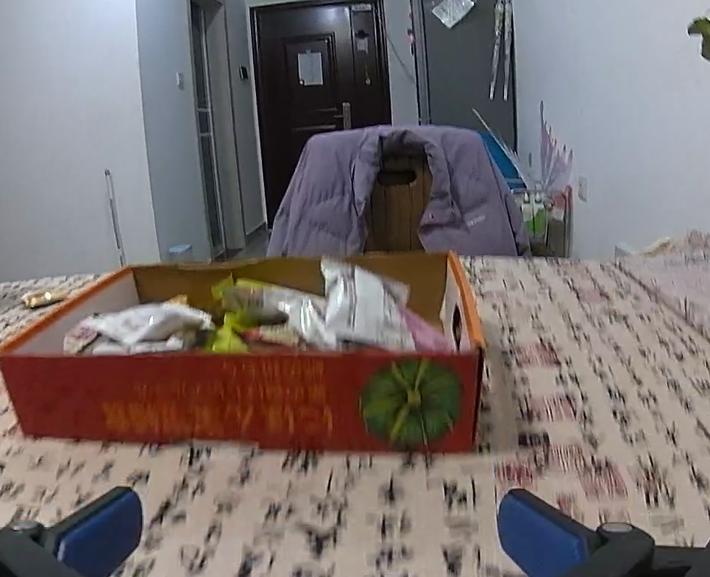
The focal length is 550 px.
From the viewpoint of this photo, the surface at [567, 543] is 0.1 m away.
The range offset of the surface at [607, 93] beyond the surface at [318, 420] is 1.2 m.
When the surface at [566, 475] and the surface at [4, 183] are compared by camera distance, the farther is the surface at [4, 183].
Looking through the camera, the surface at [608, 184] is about 1.6 m away.
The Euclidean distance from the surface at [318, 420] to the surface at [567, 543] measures 0.2 m.
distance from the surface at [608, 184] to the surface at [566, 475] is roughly 1.5 m
